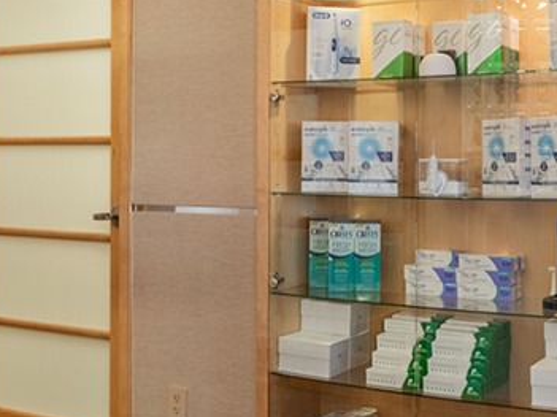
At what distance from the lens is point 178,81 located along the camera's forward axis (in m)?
3.08

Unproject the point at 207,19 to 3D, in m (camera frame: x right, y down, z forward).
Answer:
(-0.24, -0.65, 2.99)

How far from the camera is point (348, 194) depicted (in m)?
2.75

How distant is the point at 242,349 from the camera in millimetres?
2976

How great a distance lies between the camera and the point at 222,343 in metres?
3.02

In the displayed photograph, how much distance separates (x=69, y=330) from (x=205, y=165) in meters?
1.04

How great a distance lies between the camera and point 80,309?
360cm

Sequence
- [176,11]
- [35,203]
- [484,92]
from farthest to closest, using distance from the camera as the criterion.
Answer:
[35,203], [176,11], [484,92]

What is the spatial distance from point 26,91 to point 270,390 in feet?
5.60

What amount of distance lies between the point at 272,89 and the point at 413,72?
1.58 ft

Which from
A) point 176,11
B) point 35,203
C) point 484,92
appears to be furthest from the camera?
point 35,203

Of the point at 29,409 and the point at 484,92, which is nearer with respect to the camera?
the point at 484,92

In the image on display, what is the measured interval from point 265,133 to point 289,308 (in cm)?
58

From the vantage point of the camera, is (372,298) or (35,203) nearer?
(372,298)

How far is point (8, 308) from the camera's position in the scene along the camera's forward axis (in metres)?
3.80

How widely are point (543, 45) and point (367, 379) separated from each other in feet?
3.79

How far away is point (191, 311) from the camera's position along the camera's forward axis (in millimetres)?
3089

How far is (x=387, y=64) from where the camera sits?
8.70 feet

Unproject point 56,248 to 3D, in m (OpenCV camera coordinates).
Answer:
(-0.90, 0.16, 3.65)

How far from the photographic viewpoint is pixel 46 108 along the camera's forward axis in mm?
3658

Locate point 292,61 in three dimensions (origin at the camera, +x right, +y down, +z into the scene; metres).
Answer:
(0.05, -0.48, 2.82)

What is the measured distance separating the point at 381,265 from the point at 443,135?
1.51ft

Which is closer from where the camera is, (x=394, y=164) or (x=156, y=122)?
(x=394, y=164)
